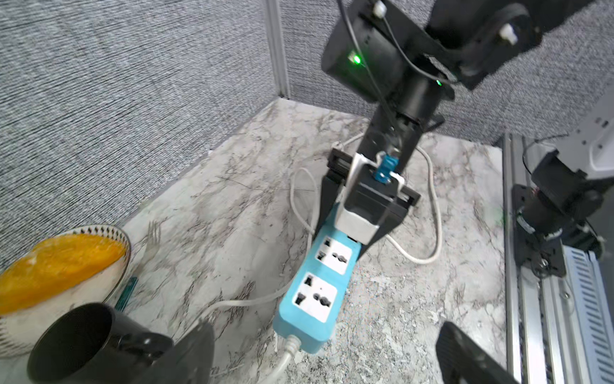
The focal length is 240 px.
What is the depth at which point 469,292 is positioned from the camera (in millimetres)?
365

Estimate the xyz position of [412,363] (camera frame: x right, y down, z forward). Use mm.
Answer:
(144, 218, 310)

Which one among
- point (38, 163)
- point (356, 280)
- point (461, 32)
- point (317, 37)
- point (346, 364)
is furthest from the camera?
point (317, 37)

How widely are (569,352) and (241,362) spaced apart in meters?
0.45

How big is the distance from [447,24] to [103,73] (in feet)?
1.82

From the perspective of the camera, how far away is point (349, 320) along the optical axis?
1.156 ft

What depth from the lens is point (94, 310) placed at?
30.9 centimetres

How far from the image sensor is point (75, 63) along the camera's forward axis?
0.42 m

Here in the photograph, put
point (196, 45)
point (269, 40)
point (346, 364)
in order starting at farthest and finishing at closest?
point (269, 40)
point (196, 45)
point (346, 364)

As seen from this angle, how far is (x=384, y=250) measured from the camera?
42.6cm

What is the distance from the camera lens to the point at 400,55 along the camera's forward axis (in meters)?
0.21

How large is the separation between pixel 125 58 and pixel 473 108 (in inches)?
32.31

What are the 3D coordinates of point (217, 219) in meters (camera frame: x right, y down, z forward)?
(-0.182, 0.054, 0.500)

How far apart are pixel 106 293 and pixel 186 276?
0.12 metres

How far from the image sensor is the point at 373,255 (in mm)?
420

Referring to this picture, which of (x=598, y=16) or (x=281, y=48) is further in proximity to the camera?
(x=281, y=48)

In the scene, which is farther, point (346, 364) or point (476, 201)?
point (476, 201)

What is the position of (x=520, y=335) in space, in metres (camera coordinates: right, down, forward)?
(0.311, 0.195, 0.324)

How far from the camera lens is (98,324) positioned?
0.32 metres

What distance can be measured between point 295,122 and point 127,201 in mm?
456

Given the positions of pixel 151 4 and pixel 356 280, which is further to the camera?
pixel 151 4

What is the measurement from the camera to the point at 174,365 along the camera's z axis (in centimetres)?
7.8

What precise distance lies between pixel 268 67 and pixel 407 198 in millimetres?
733
